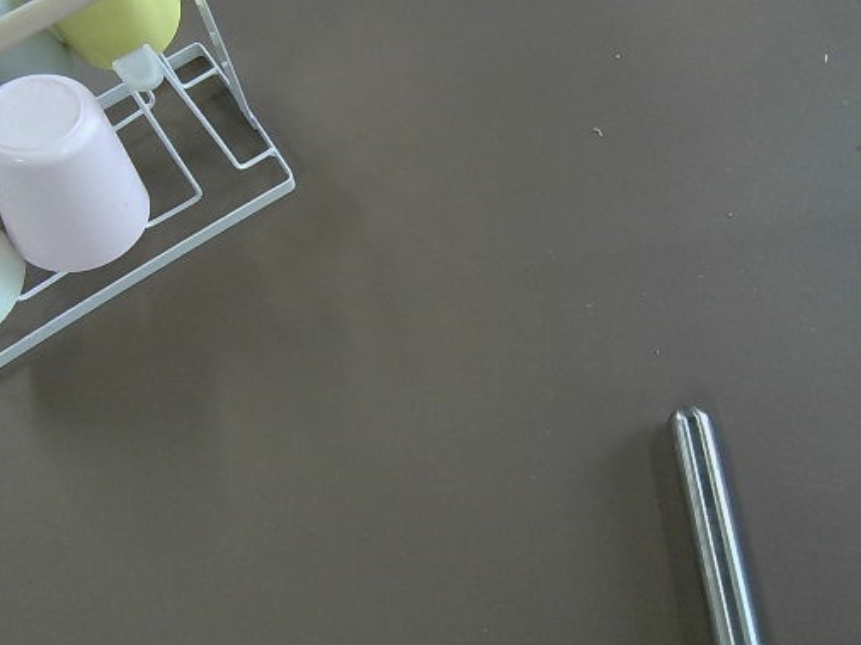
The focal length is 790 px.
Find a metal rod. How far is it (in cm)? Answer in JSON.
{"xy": [718, 552], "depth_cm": 42.7}
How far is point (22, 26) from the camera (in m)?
0.38
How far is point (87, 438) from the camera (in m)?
0.47
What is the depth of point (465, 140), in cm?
54.2
